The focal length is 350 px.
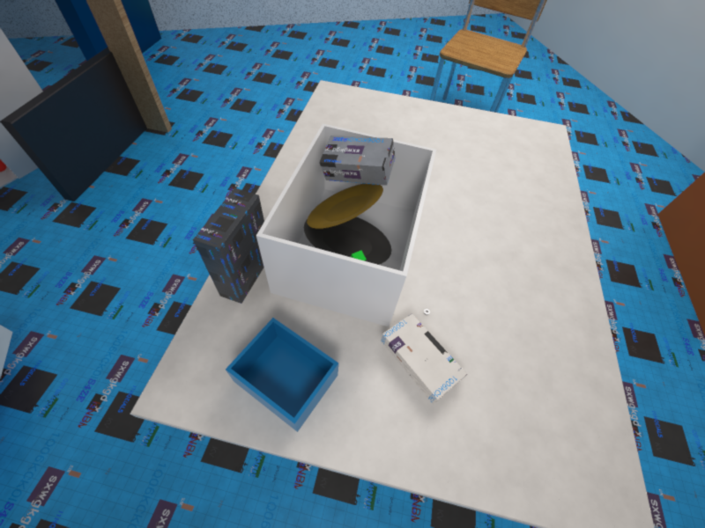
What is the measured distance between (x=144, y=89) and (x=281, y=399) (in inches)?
80.14

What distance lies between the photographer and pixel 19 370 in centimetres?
131.0

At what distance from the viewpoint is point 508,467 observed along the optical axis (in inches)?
26.58

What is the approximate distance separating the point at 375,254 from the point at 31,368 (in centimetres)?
141.0

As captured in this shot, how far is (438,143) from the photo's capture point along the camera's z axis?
49.52 inches

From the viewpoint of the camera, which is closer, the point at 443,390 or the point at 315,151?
the point at 443,390

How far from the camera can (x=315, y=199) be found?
3.294ft

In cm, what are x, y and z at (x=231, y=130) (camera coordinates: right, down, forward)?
(-76.9, -84.8, 222.8)

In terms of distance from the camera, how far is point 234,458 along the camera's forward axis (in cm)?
119.0

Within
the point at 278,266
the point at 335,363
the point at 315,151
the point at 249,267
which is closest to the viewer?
the point at 335,363

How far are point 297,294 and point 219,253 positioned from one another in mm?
218

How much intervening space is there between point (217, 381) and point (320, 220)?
1.381 ft

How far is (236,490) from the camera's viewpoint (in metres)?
1.139

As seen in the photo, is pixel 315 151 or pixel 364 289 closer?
pixel 364 289

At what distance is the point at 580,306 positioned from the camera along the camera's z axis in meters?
0.897

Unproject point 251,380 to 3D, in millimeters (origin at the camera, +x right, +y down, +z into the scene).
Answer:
(-212, 245, 736)

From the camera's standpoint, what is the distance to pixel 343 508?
44.50 inches
